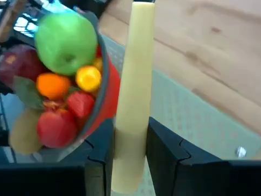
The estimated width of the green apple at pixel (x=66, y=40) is 7.5 centimeters.
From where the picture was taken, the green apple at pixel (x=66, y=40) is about 19.6 centimeters away.
